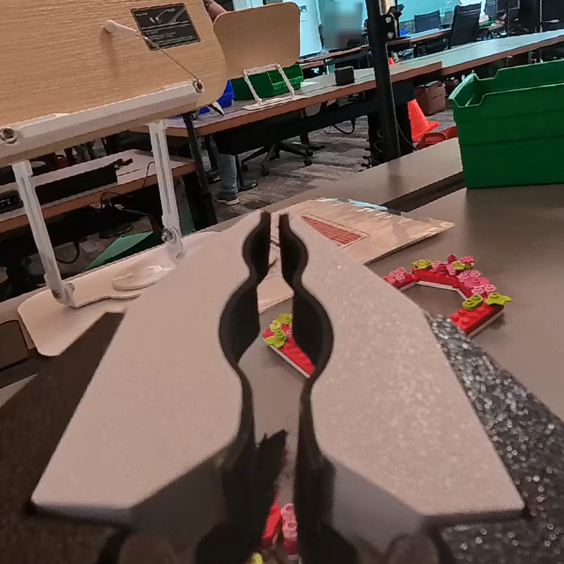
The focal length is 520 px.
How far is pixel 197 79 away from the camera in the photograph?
18.82 inches

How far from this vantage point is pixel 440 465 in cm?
7.0

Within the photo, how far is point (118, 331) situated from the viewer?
0.300 ft

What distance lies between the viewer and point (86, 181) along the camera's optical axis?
161.4 centimetres

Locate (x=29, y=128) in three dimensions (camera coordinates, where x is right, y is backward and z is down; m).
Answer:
(-0.179, -0.359, -0.110)

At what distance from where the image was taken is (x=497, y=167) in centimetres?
55.7

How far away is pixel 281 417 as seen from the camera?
0.291 m

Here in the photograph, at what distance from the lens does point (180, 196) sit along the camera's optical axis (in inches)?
85.56

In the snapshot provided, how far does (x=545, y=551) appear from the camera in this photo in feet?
0.200

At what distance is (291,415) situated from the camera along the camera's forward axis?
0.291 metres
